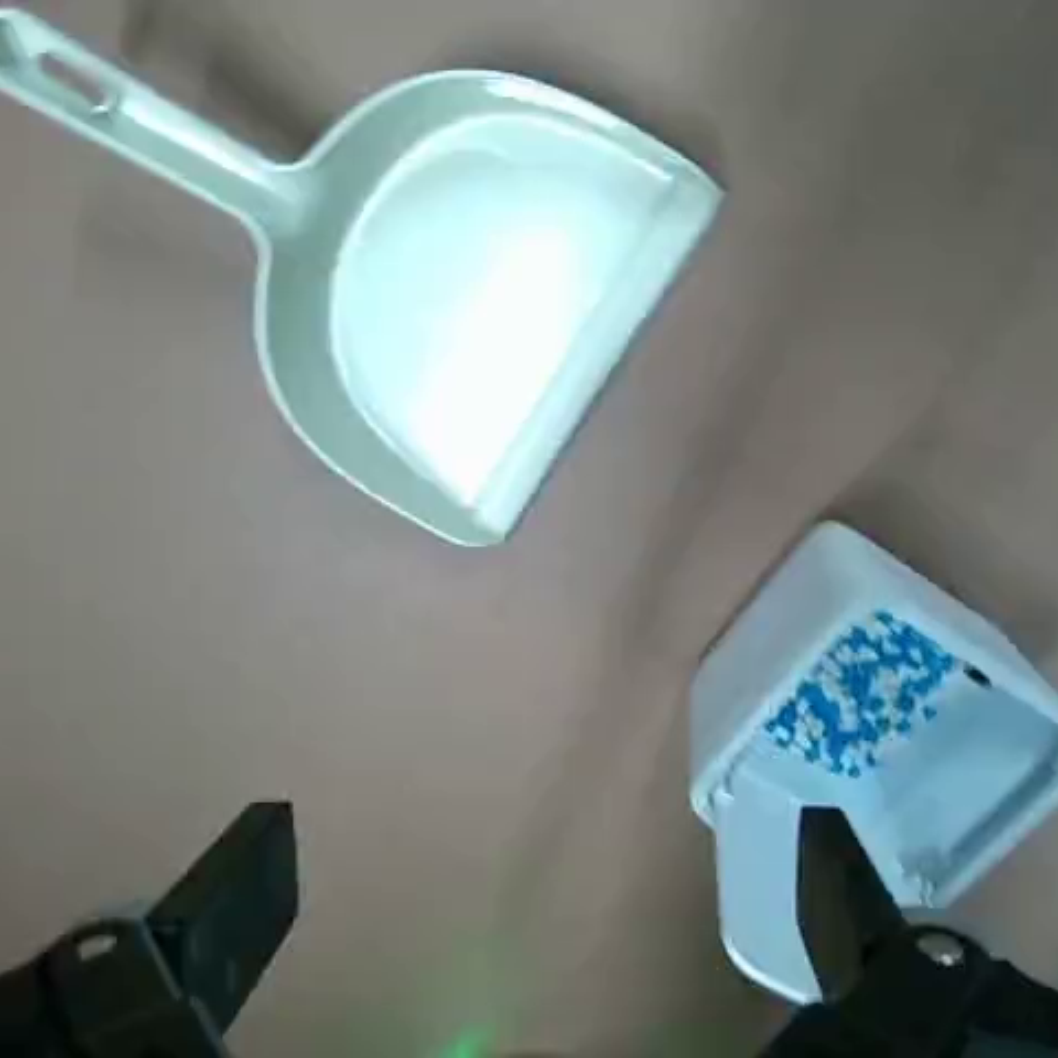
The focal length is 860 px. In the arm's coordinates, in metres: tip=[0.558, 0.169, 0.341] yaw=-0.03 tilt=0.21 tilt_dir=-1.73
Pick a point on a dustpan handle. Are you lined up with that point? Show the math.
Dustpan handle: at (27, 60)
Where the gripper would land: (609, 431)
Error right in the picture ≈ -0.241 m
Error up in the picture ≈ 0.175 m
Picture right, in the arm's axes = (cos(yaw), sin(yaw)) = (cos(-0.03), sin(-0.03)) = (1.000, -0.030)
Picture up, in the arm's axes = (-sin(yaw), cos(yaw)) = (0.030, 1.000)
Move = error right * picture right + error up * picture up = -0.241 * (1.000, -0.030) + 0.175 * (0.030, 1.000) = (-0.236, 0.182) m
Goal = tip + move = (0.558, 0.169) + (-0.236, 0.182) = (0.322, 0.351) m
Distance to move = sqrt((-0.236)^2 + 0.182^2) = 0.298 m
Lined up (within 0.02 m)? 0.298 >= 0.02, so no
